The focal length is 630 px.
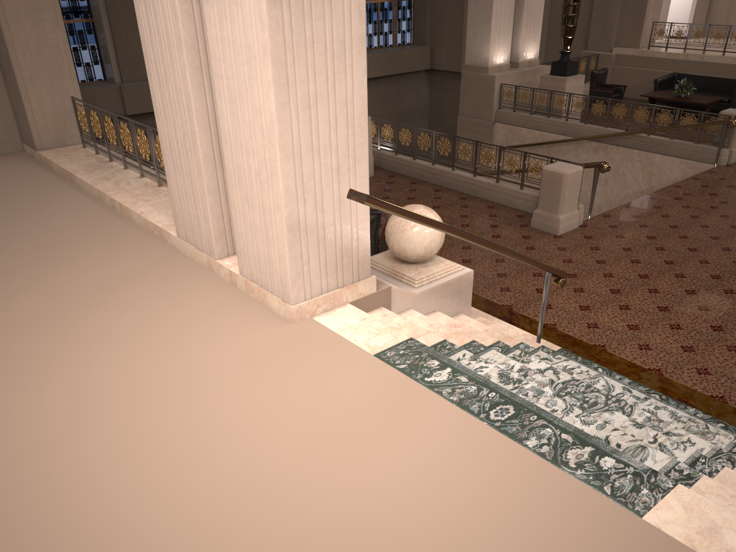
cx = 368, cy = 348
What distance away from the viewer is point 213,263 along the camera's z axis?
4983mm

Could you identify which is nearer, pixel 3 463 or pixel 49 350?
pixel 3 463

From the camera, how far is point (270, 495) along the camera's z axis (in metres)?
2.92

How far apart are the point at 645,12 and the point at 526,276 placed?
40.0 feet

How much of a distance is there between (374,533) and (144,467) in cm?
121

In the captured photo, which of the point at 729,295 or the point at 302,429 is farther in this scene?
the point at 729,295

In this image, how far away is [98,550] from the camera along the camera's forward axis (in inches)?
105

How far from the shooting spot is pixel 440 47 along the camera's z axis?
20592 millimetres

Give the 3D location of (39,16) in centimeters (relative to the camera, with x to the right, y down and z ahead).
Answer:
(-390, -394, 751)

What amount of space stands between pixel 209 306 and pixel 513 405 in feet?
7.54

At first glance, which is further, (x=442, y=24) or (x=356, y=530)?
(x=442, y=24)

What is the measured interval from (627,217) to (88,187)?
686 centimetres

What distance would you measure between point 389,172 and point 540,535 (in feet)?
29.3

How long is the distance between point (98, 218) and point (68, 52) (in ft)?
10.2

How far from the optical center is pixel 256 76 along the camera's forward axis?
3621 mm

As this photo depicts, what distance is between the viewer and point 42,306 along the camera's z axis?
15.1 feet

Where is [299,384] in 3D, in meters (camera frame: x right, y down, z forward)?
(-0.40, 0.21, 3.69)

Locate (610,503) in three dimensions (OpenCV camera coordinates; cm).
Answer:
(108, 69, 283)

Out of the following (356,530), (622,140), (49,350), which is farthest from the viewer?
(622,140)

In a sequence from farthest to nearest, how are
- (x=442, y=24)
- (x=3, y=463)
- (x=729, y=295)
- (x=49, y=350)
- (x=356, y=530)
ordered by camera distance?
(x=442, y=24) > (x=729, y=295) > (x=49, y=350) > (x=3, y=463) > (x=356, y=530)

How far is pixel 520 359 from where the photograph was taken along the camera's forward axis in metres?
4.58

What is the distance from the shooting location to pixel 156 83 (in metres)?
4.67

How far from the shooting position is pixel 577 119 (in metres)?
12.6
